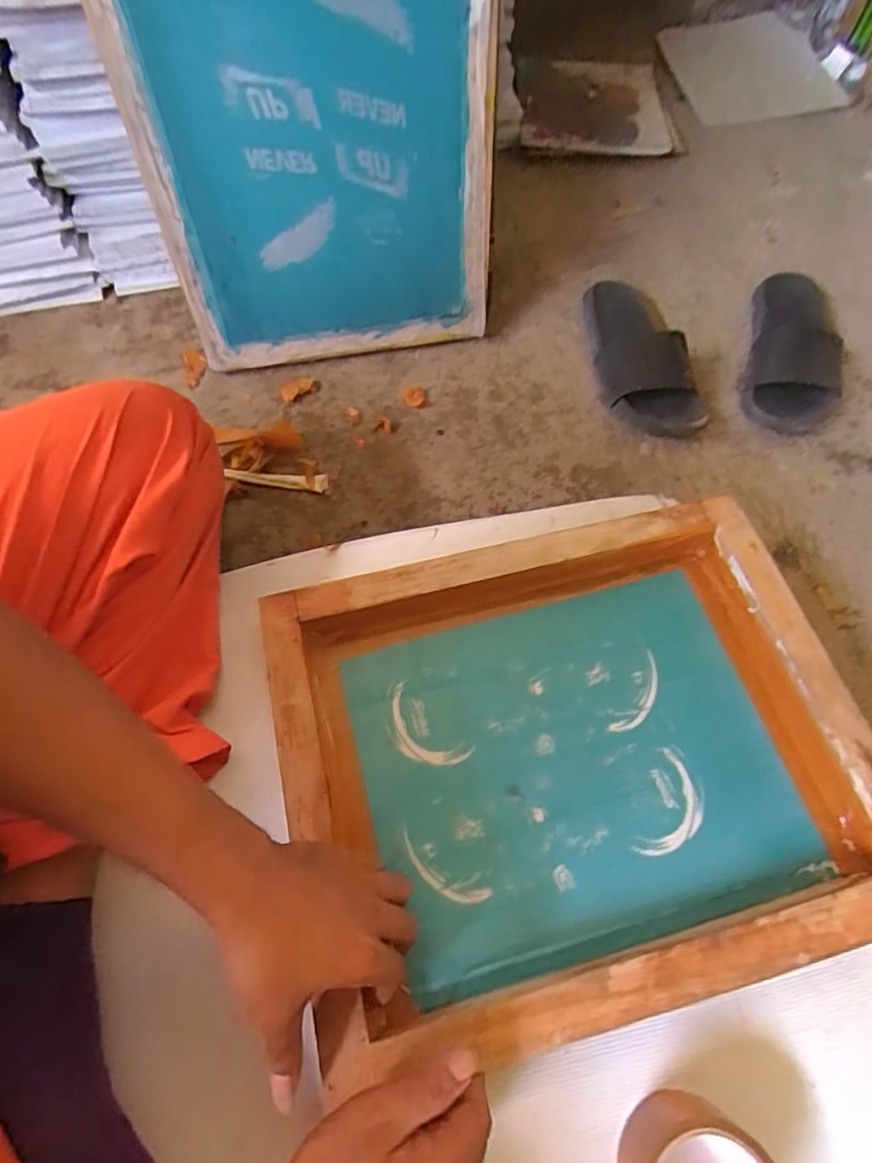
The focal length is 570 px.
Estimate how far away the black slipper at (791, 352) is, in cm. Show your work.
Edge pixels: (806, 275), (785, 434)
Real size across the view: about 21.1 cm
Size in the image = sqrt((806 - 785)^2 + (434 - 275)^2) = 160 px
Distance from the camera = focal length * real size / size in the image = 570 * 21.1 / 160 = 75.2 cm
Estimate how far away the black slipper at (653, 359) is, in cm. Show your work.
Edge pixels: (618, 281), (666, 438)
Real size across the view: about 21.2 cm
Size in the image = sqrt((666 - 618)^2 + (438 - 281)^2) = 164 px
Distance from the camera = focal length * real size / size in the image = 570 * 21.2 / 164 = 73.7 cm
